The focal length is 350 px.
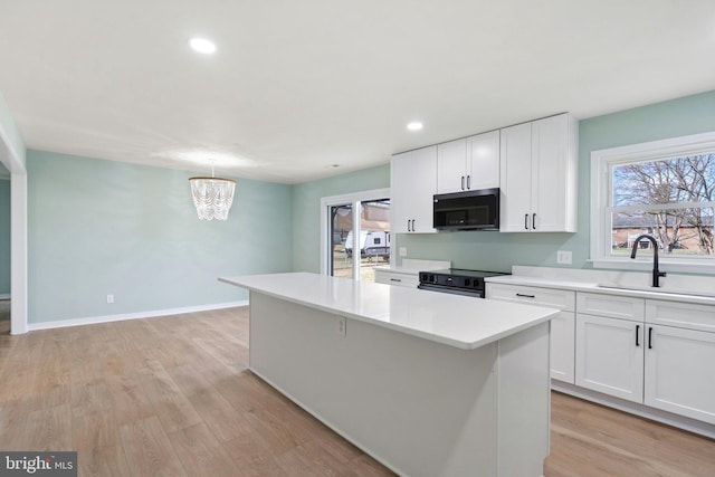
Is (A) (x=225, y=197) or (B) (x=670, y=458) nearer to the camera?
(B) (x=670, y=458)

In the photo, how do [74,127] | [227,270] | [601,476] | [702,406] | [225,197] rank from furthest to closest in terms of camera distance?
[227,270] → [225,197] → [74,127] → [702,406] → [601,476]

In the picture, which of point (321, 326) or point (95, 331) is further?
point (95, 331)

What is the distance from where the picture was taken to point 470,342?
1.20 meters

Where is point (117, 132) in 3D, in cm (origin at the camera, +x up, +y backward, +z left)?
(109, -357, 246)

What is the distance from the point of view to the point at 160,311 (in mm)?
5352

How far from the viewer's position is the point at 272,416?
239 centimetres

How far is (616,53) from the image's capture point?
202 centimetres

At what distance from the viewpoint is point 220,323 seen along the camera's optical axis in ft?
16.1

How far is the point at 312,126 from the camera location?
338 centimetres

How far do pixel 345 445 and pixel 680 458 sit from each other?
189 cm

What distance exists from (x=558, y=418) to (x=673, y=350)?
0.85 meters

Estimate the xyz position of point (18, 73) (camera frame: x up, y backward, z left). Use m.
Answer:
(1.10, -2.30, 2.25)

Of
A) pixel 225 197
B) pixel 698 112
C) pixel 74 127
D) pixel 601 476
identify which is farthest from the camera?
pixel 225 197

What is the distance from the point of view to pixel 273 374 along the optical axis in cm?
288

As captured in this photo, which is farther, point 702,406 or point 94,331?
point 94,331

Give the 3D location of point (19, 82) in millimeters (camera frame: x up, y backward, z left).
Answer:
(1094, -2432, 2364)

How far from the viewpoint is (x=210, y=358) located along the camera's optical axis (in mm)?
3533

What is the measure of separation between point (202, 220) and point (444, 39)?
16.1ft

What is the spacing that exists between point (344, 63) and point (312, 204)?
4.30 m

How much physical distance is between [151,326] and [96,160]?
2.42 m

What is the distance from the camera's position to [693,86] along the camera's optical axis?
2447mm

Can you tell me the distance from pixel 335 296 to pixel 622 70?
91.8 inches
